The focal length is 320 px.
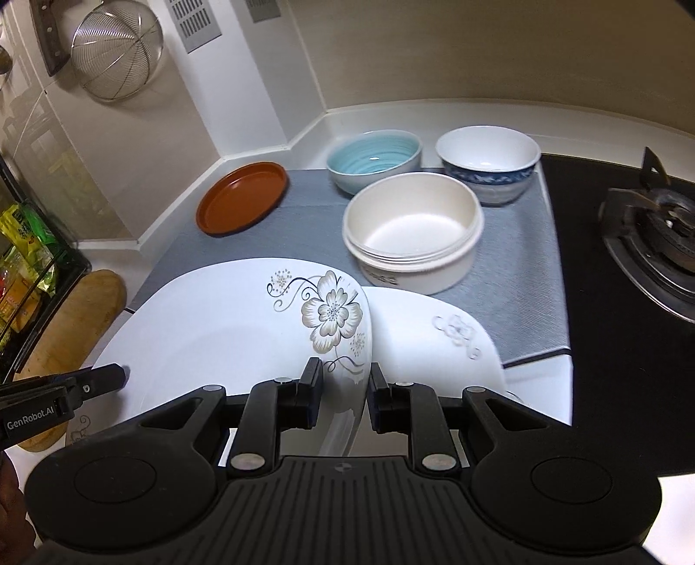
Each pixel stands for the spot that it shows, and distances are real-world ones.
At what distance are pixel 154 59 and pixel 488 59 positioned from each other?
19.70 inches

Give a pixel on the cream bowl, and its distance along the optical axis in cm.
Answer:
[413,230], 32.6 cm

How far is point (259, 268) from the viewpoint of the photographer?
0.20 metres

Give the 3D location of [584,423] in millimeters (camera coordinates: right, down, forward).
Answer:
(164, 90, 162)

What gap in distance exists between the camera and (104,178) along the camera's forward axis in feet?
1.11

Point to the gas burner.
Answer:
(656, 226)

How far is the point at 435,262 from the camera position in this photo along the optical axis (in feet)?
0.79

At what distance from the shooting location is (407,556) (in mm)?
34

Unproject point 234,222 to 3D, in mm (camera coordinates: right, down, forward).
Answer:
(-152, -96, 435)

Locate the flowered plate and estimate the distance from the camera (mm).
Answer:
(243, 330), 195 mm

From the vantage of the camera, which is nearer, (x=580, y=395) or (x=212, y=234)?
(x=580, y=395)

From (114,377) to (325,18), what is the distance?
0.57 metres

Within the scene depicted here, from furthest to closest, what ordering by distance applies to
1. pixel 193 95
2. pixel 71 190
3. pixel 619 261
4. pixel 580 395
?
pixel 193 95 > pixel 71 190 > pixel 619 261 > pixel 580 395

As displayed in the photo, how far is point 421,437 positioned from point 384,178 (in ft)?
0.94

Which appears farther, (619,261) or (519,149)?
(519,149)

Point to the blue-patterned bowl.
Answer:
(489, 163)

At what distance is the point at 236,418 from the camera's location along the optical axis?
85 millimetres

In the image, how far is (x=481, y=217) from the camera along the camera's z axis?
0.25m

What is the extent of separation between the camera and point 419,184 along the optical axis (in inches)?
12.24

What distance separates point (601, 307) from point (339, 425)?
0.779 feet

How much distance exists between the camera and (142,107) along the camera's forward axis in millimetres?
362

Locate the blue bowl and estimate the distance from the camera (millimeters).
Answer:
(374, 161), 415 millimeters
